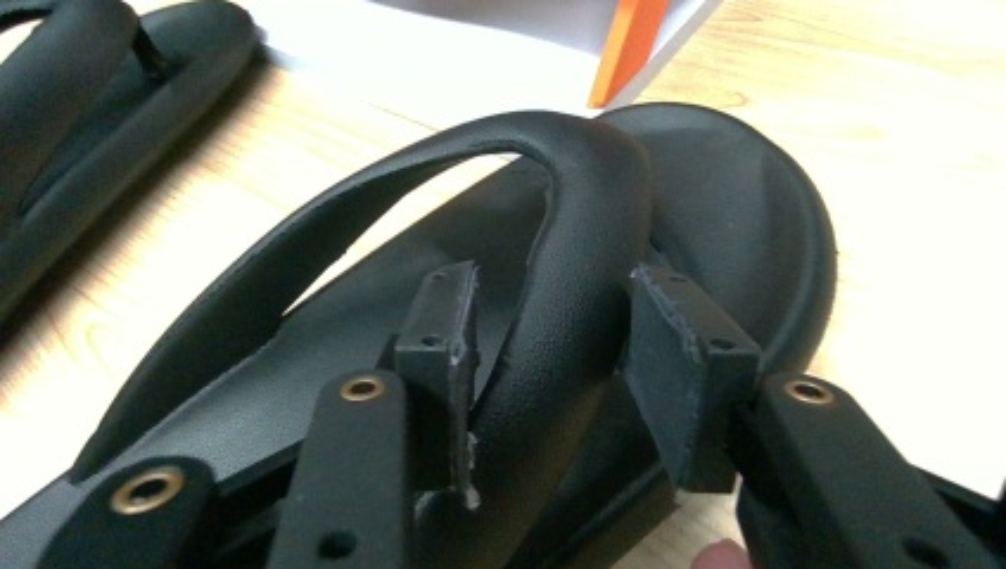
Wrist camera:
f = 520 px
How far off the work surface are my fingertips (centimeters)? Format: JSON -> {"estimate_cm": 4.8}
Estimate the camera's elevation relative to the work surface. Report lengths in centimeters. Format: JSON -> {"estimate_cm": 14.5}
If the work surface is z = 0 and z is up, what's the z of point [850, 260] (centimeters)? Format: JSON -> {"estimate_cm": 0.0}
